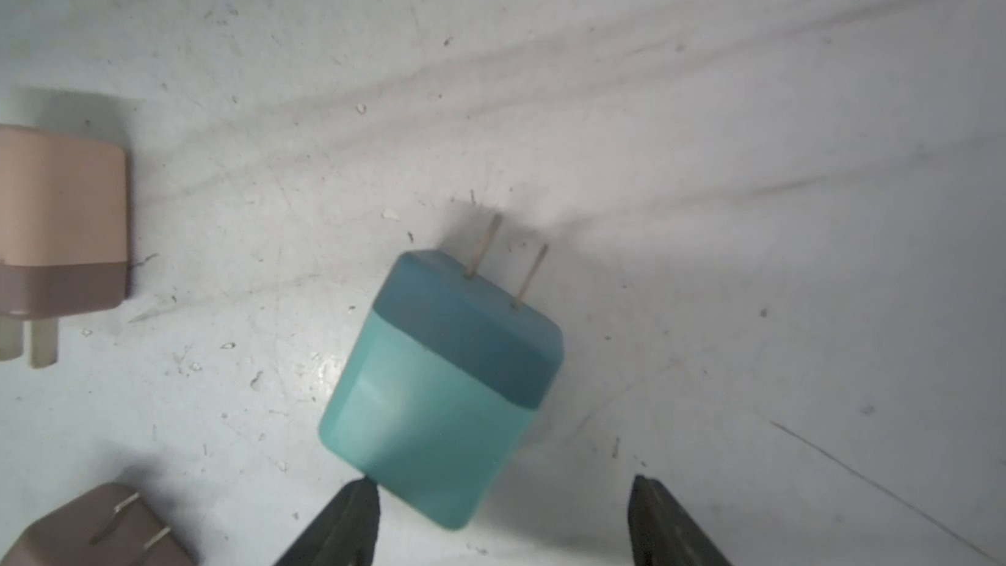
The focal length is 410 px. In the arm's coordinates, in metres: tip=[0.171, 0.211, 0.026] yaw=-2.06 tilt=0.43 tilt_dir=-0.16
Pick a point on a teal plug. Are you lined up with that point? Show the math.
Teal plug: pixel (455, 361)
Going straight down, the gripper lands at: (516, 464)
Offset right in the picture ≈ -0.010 m
Offset up in the picture ≈ 0.033 m
Picture right, in the arm's axes = (cos(yaw), sin(yaw)) = (cos(-2.06), sin(-2.06)) = (-0.470, -0.883)
Picture up, in the arm's axes = (-sin(yaw), cos(yaw)) = (0.883, -0.470)
Move = offset right × picture right + offset up × picture up = -0.010 × (-0.470, -0.883) + 0.033 × (0.883, -0.470) = (0.034, -0.007) m
Target = tip + move = (0.171, 0.211) + (0.034, -0.007) = (0.205, 0.204) m
Length of the move = √(0.034² + (-0.007)²) = 0.035 m
Lined up (within 0.02 m)? 0.035 ≥ 0.02, so no
